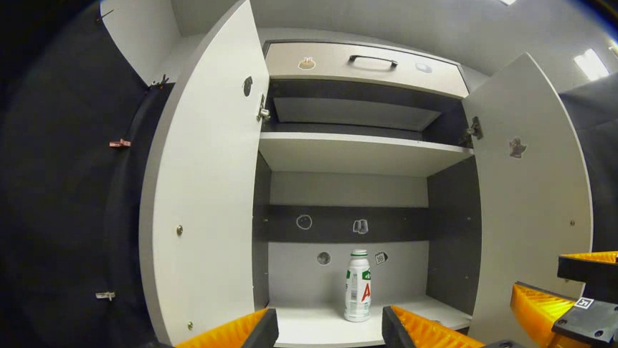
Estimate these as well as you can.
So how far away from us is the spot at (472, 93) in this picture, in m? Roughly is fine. Close to 0.41 meters.
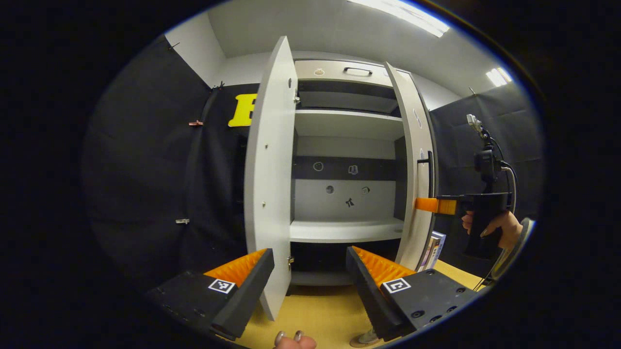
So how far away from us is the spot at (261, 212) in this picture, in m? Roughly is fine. Close to 0.21 meters.
